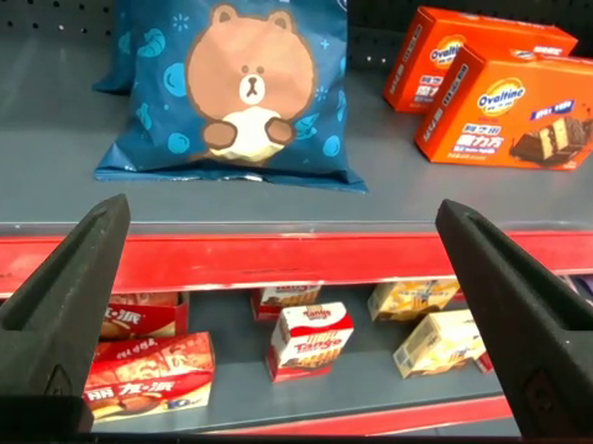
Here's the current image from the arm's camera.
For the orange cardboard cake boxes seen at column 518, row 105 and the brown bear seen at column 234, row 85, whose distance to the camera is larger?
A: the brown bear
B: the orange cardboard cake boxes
B
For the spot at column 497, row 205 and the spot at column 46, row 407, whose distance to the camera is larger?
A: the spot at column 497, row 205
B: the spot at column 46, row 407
A
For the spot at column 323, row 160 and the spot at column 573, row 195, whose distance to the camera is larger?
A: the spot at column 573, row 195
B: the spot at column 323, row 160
A
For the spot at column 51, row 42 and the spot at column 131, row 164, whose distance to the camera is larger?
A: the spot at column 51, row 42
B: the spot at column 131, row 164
A
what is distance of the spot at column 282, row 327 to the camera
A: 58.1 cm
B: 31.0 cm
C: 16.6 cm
A
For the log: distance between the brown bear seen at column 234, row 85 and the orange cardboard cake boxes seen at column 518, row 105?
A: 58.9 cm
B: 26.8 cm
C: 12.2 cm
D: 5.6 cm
B
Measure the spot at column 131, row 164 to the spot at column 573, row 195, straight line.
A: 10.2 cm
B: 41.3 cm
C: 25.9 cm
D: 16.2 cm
B
